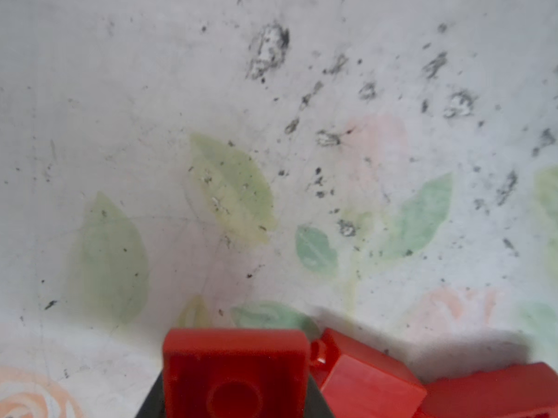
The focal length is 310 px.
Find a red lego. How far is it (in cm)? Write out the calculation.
Location: (233, 376)
Opposite edges: (166, 410), (303, 410)
Apparent span = 303 - 166 = 137 px
Real span ≈ 3.0 cm
Depth = focal length × real span / apparent span = 310 × 3.0 / 137 = 6.8 cm
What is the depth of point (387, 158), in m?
0.11
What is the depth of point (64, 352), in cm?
11.6
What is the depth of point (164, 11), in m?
0.10
